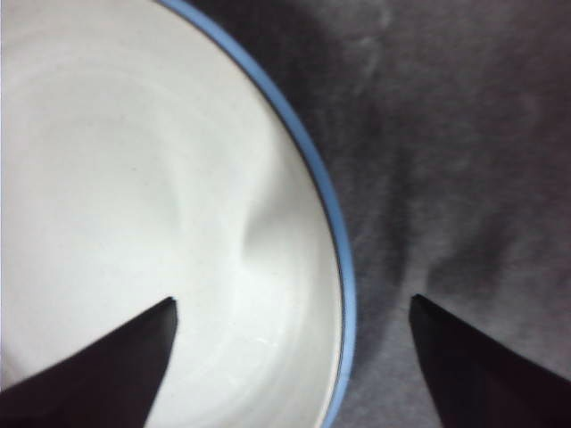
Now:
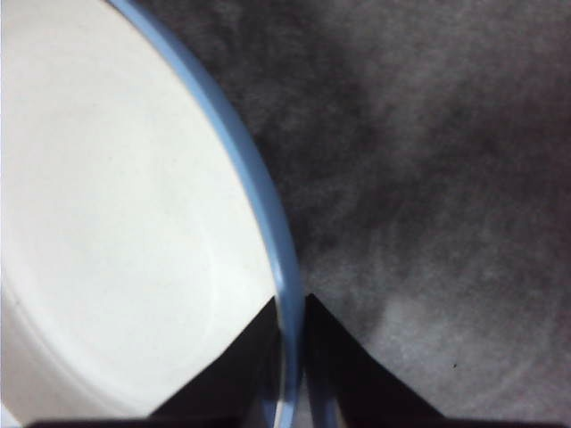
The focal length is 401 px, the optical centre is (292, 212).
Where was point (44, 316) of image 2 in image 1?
out of view
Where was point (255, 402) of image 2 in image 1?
on the gripper
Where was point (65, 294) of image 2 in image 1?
out of view
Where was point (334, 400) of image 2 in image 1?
on the gripper
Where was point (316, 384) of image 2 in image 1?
on the gripper
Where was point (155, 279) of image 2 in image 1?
out of view
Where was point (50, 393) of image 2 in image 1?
out of view
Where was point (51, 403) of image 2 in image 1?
out of view
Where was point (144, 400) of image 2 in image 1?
out of view
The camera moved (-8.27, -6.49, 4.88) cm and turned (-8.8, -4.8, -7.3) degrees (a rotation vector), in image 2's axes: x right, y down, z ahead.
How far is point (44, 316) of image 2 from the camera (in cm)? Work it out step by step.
Match in image 1: out of view, so can't triangulate
Depth by eye ~ 20.2 cm
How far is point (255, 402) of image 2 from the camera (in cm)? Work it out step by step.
Match in image 1: it moves with the camera, so can't triangulate
Depth by eye ~ 7.7 cm
